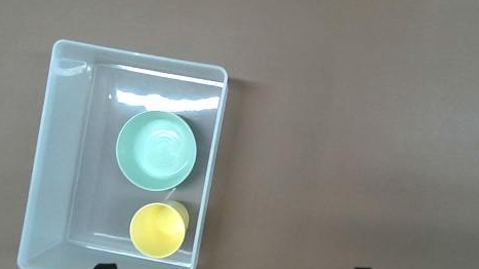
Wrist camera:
1. is the cup seen at (159, 226) over 0.1 m wide
(Y/N)
N
